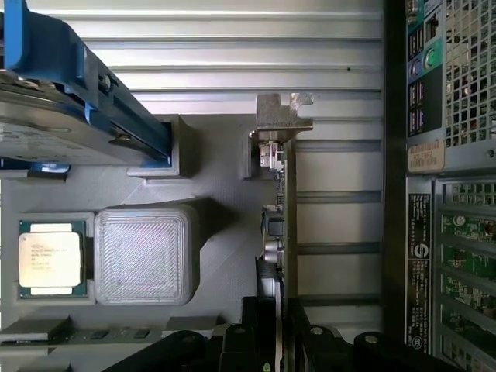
Q1. Is a grey block visible? (yes/no)
A1. Yes

Q2. At which pixel can you see a grey holder, and how far away, in centimeters?
A2. (225, 201), 22.3 cm

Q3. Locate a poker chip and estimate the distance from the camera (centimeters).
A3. This image doesn't seem to have a poker chip in it.

